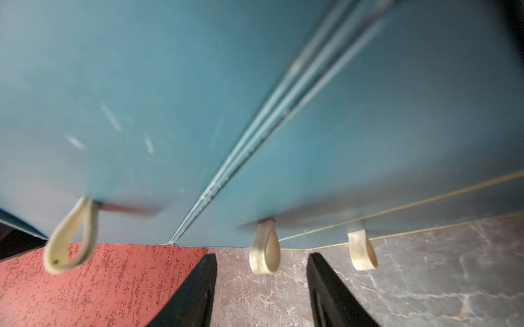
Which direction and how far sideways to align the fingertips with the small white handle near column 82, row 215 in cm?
Close to 5.9 cm left.
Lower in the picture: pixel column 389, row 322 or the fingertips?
Pixel column 389, row 322 is lower in the picture.
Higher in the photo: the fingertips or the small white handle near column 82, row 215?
In the photo, the small white handle near column 82, row 215 appears higher than the fingertips.
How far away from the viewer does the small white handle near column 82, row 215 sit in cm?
Its depth is about 6.1 cm.
